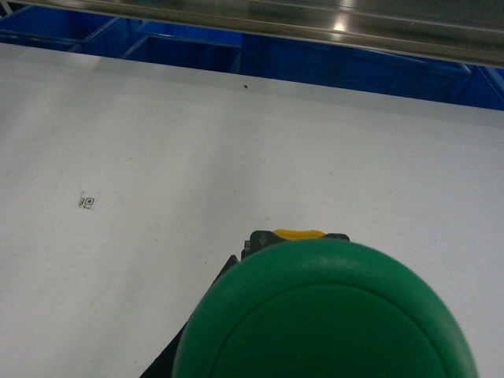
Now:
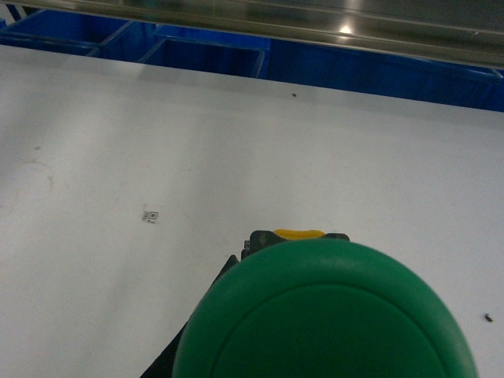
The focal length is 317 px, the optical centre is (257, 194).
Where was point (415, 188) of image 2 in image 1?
[353, 177]
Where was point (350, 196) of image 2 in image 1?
[287, 184]
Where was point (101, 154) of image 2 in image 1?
[47, 144]
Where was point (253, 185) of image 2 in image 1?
[192, 173]
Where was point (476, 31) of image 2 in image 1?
[408, 24]
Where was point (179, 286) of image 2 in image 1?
[105, 267]
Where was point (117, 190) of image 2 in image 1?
[58, 178]
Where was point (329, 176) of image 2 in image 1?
[268, 165]
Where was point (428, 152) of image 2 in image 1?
[371, 143]
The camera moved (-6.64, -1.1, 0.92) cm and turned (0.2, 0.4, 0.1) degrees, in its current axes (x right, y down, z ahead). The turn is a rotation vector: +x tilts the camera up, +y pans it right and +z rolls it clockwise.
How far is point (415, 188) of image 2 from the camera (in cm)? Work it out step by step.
Match in image 1: (353, 177)
Lens distortion: small
Without the rotation = (353, 177) rotated by (-0.2, -0.4, -0.1) degrees = (351, 178)
Shift in x = 351 - 415 = -64 px
Pixels from centre = 351 - 257 = 94 px
Depth = (focal length * move right - pixels from centre * move ahead) / shift = (317 * (-6.64) - 94 * 0.92) / (-64) = (-2104.88 - 86.48) / (-64) = -2191.36 / (-64) = 34.2 cm
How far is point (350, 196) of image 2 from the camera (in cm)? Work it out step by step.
Match in image 1: (287, 184)
Lens distortion: small
Without the rotation = (287, 184) rotated by (-0.2, -0.4, -0.1) degrees = (285, 185)
Shift in x = 285 - 350 = -65 px
Pixels from centre = 285 - 257 = 28 px
Depth = (focal length * move right - pixels from centre * move ahead) / shift = (317 * (-6.64) - 28 * 0.92) / (-65) = (-2104.88 - 25.76) / (-65) = -2130.64 / (-65) = 32.8 cm
